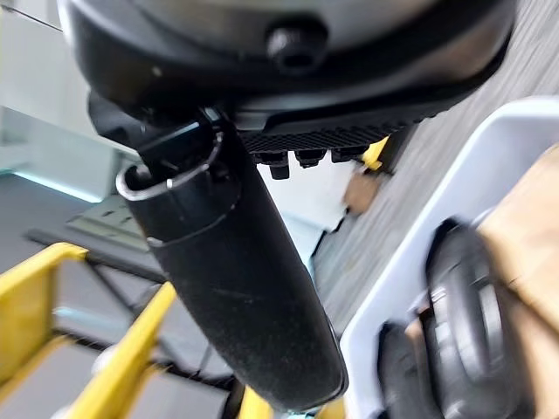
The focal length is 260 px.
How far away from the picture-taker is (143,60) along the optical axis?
1.79 inches

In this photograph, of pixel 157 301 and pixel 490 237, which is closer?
pixel 490 237

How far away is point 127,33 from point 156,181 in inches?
1.16

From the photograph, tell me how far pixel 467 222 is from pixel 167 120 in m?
0.54

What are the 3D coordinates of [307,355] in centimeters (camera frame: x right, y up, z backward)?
(0.9, -4.3, -8.3)

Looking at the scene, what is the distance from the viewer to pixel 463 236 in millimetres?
439

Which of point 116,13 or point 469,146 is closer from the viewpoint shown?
point 116,13

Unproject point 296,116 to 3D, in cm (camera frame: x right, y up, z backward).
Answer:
(0.4, 2.3, -6.0)

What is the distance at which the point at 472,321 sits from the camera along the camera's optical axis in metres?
0.34

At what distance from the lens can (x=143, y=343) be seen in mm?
734

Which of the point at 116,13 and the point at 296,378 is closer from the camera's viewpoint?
the point at 116,13

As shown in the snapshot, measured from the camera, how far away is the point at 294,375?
8.5cm

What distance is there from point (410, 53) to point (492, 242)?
1.585 ft

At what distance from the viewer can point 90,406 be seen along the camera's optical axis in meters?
0.56

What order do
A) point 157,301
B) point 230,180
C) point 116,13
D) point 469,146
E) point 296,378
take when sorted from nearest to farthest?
point 116,13
point 230,180
point 296,378
point 469,146
point 157,301

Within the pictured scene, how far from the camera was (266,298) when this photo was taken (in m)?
0.07

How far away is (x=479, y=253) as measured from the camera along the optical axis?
0.40 metres

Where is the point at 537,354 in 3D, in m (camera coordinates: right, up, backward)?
(0.312, -0.165, -0.311)

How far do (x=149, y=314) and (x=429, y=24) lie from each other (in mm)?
912

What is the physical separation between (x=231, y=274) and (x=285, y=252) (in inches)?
0.62

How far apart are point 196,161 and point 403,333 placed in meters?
0.57

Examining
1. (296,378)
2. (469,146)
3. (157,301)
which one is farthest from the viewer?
(157,301)

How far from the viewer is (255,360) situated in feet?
0.26
